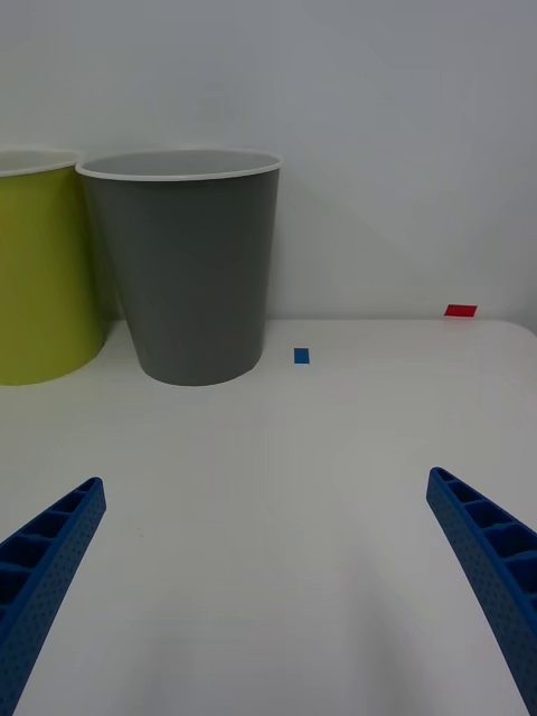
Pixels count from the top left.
In this image, which is closer: the gray bin at (190, 267) or the point at (281, 301)?
Answer: gray bin at (190, 267)
I'd like to know which is nearer the camera: the point at (213, 178) or the point at (333, 427).
Answer: point at (213, 178)
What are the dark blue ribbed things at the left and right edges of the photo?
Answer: the gripper's fingers
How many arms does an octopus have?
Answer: An octopus has eight arms.
The point at (328, 491) and the point at (271, 34): which of them is farther from the lens?
Answer: point at (271, 34)
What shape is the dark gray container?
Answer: It is round and gets narrower toward the bottom, like a cup.
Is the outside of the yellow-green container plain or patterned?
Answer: plain, with no pattern
